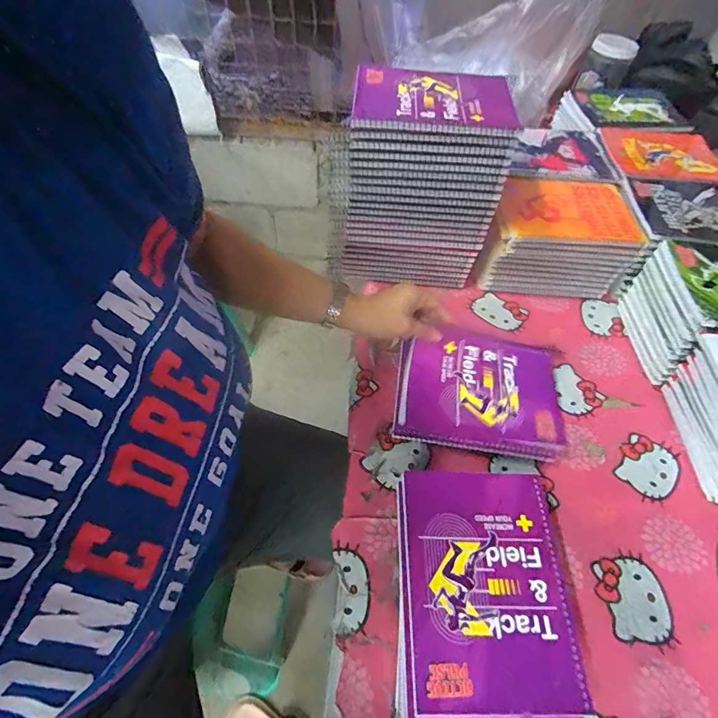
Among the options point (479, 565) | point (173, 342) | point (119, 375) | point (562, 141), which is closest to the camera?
point (119, 375)

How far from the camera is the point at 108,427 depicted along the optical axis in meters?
0.213

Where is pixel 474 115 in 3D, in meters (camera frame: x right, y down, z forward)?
(0.139, -0.295, 0.492)

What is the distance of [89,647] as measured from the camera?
0.198 m

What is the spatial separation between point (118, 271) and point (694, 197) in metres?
0.808

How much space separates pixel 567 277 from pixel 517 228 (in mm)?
124

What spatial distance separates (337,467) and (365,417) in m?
0.107

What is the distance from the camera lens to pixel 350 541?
0.451m

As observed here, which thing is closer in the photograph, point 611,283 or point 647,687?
point 647,687

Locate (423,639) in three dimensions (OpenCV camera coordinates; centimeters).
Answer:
(5.6, 24.2, 35.2)

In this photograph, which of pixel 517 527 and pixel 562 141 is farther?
pixel 562 141

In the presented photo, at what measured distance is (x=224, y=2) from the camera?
1.023m

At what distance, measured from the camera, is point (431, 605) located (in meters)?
0.367

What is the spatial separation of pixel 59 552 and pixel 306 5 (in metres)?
1.269

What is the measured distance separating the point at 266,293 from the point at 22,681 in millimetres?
375

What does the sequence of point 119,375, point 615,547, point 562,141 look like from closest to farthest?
1. point 119,375
2. point 615,547
3. point 562,141

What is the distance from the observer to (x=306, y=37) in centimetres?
106.0

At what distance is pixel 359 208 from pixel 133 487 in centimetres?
45.8

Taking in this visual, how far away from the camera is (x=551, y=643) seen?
0.354 metres

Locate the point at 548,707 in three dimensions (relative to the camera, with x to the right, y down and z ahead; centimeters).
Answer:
(15.3, 28.3, 33.0)

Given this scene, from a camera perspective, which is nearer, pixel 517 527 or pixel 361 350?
pixel 517 527

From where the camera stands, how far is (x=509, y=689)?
0.336 m

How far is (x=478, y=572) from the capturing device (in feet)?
1.262
